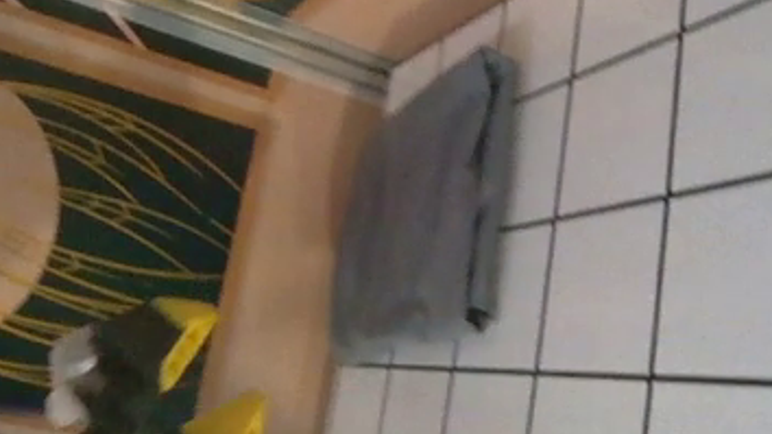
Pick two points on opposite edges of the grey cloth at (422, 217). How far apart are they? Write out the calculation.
True size ≈ 20.0 cm
Opposite edges: (411, 338), (435, 82)
Size in pixels = sqrt((435 - 411)^2 + (338 - 82)^2) = 257 px
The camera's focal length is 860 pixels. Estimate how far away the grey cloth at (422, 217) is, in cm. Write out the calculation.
Distance from the camera = focal length * true size / size in pixels = 860 * 20.0 / 257 = 66.9 cm
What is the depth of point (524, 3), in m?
0.671
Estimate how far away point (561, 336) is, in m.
0.526
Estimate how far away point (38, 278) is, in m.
0.761
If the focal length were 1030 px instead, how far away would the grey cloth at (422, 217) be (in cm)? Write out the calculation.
Distance from the camera = focal length * true size / size in pixels = 1030 * 20.0 / 257 = 80.2 cm
